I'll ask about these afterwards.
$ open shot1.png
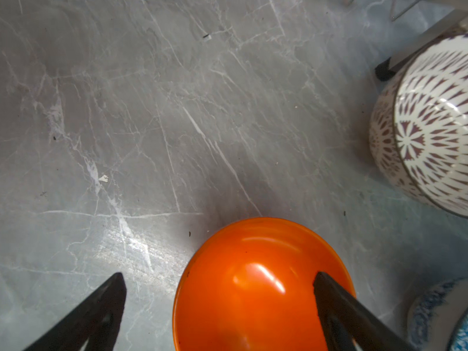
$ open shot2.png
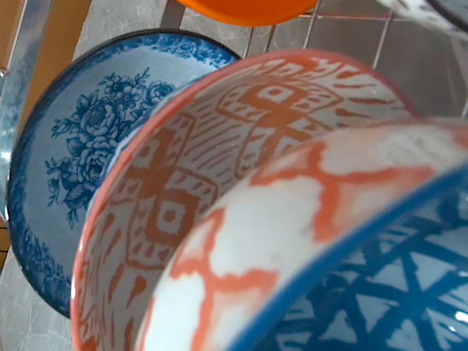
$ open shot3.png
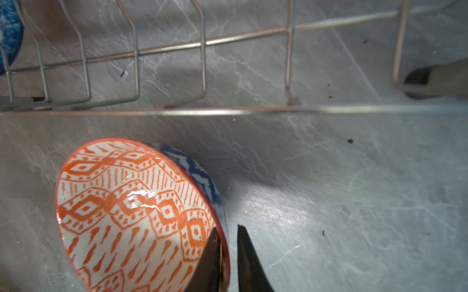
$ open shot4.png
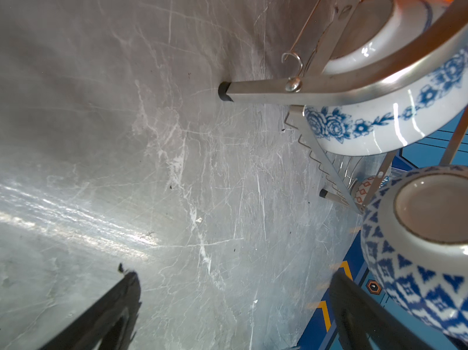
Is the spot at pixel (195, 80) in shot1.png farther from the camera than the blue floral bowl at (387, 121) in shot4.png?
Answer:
yes
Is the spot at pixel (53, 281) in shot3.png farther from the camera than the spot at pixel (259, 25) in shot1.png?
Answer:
yes
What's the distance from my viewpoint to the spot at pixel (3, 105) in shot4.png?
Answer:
approximately 10.6 cm
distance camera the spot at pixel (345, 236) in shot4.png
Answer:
approximately 64.3 cm
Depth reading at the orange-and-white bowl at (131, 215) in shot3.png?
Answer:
approximately 13.6 cm
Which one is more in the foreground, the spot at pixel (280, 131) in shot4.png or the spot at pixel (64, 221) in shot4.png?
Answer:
the spot at pixel (64, 221) in shot4.png
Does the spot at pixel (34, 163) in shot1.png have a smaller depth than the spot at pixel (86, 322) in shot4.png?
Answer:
no
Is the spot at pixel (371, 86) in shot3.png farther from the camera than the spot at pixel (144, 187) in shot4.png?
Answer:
no
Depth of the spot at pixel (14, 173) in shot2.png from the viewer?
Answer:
approximately 15.9 cm
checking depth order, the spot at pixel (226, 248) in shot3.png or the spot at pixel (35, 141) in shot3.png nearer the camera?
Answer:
the spot at pixel (226, 248) in shot3.png
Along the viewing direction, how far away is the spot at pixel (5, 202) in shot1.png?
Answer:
approximately 15.5 cm
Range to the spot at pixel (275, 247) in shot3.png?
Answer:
approximately 13.1 cm
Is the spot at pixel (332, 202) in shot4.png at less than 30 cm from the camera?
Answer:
no
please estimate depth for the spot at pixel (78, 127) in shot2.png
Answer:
approximately 20.6 cm
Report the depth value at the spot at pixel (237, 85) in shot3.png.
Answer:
approximately 11.7 cm
